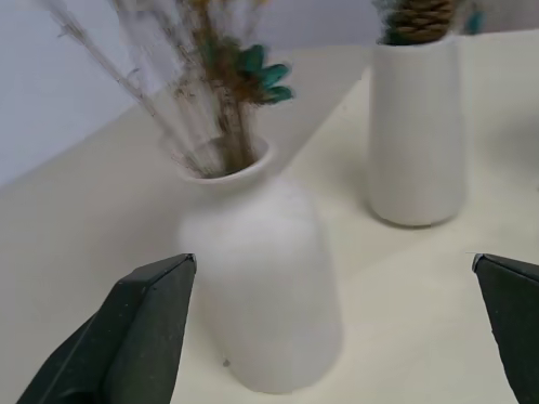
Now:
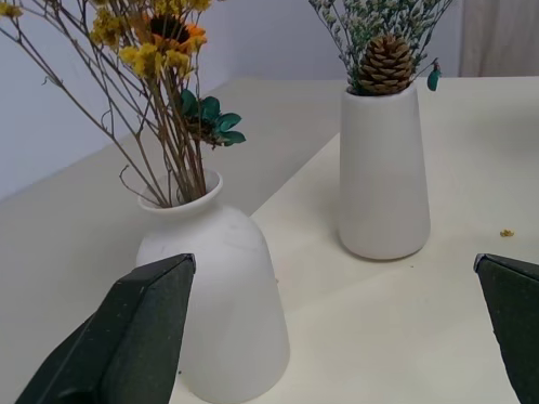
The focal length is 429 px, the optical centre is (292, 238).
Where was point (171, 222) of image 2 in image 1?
[215, 196]
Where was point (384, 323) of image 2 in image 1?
[434, 293]
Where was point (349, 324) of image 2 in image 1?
[395, 296]
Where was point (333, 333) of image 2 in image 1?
[381, 307]
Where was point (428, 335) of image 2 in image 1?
hidden
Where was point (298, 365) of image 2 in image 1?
[348, 345]
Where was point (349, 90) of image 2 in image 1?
[381, 41]
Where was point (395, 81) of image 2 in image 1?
[438, 26]
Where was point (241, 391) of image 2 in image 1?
[294, 378]
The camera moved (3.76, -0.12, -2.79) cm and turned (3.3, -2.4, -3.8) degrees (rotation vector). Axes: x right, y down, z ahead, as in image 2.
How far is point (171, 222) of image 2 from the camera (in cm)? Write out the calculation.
Same point in image 1: (215, 196)
Lens distortion: small
Corrected for the turn = (215, 196) rotated by (-3.3, 2.4, 3.8) degrees = (236, 217)
Parallax in x = 236 - 171 = 65 px
Pixels from centre = 236 - 292 = -56 px
Depth = (focal length * move right - pixels from centre * move ahead) / parallax = (429 * 3.76 - (-56) * (-2.79)) / 65 = (1613.04 - 156.24) / 65 = 1456.8 / 65 = 22.4 cm
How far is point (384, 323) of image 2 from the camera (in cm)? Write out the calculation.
Same point in image 1: (434, 293)
Lens distortion: small
Corrected for the turn = (434, 293) rotated by (-3.3, 2.4, 3.8) degrees = (451, 329)
Parallax in x = 451 - 384 = 67 px
Pixels from centre = 451 - 292 = 159 px
Depth = (focal length * move right - pixels from centre * move ahead) / parallax = (429 * 3.76 - 159 * (-2.79)) / 67 = (1613.04 - (-443.61)) / 67 = 2056.65 / 67 = 30.7 cm
